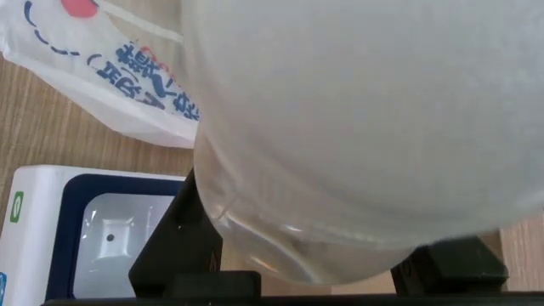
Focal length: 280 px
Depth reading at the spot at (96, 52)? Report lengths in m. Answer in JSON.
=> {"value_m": 0.222}
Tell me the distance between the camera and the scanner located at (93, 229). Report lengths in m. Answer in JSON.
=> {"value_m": 0.156}
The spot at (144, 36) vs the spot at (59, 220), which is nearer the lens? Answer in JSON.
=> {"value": "spot at (59, 220)"}
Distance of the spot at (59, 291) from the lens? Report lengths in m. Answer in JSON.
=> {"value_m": 0.143}
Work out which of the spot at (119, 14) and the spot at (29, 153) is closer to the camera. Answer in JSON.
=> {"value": "spot at (29, 153)"}
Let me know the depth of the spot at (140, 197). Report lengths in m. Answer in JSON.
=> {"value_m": 0.176}
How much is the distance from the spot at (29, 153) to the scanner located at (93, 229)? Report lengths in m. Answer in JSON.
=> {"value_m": 0.087}
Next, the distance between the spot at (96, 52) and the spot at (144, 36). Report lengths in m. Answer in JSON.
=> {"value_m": 0.051}
